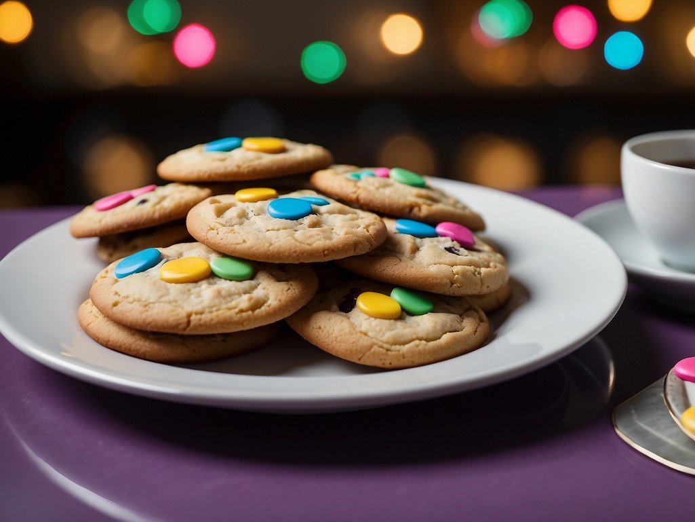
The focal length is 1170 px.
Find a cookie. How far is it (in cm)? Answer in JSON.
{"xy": [199, 292], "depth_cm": 44.8}
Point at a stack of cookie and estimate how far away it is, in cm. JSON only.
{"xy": [285, 254], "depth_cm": 45.0}
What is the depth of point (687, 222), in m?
0.539
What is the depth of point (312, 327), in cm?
45.0
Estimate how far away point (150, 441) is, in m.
0.423
